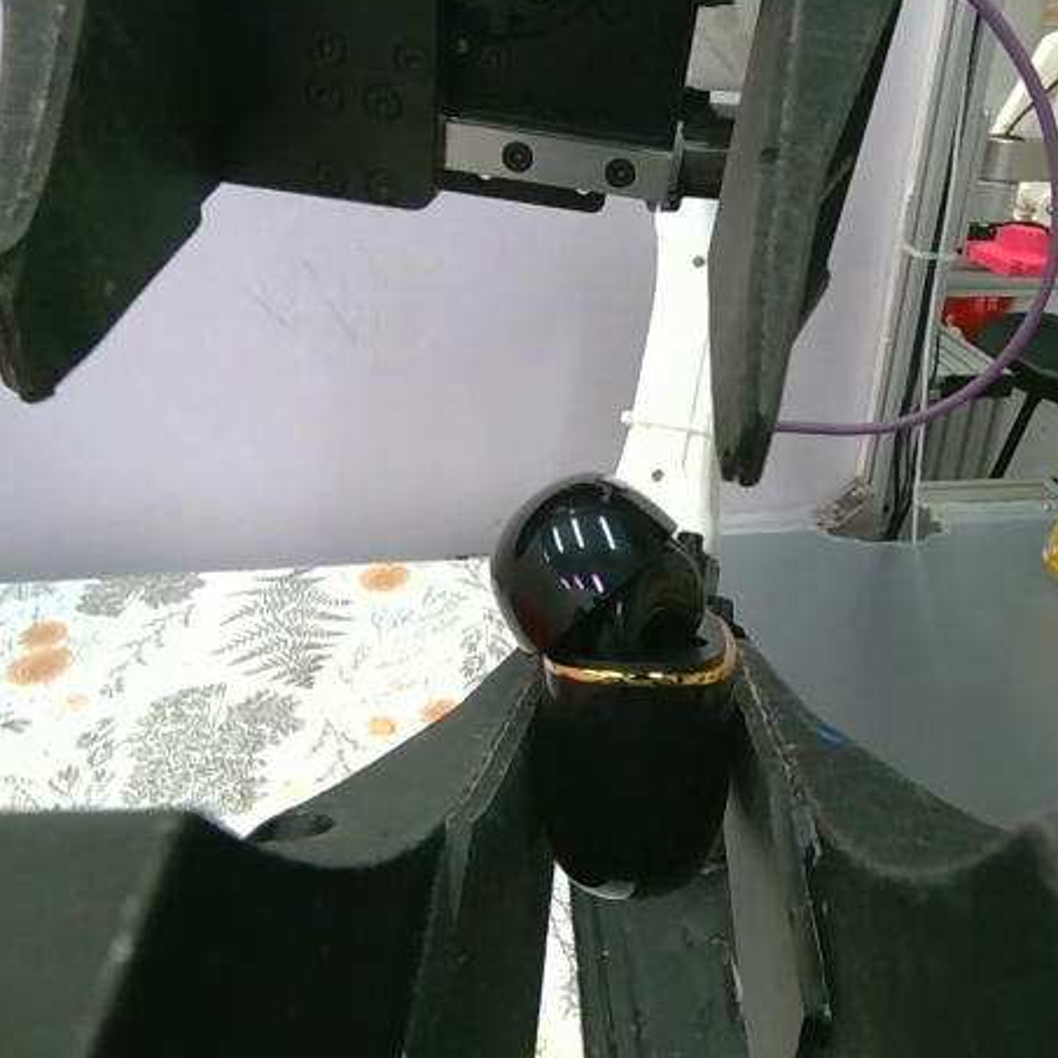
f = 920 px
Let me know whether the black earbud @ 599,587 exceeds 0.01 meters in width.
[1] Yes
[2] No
[1] Yes
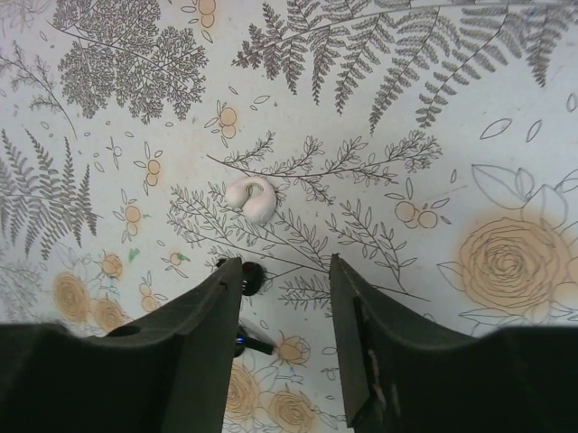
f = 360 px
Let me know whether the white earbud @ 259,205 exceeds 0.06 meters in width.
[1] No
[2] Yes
[1] No
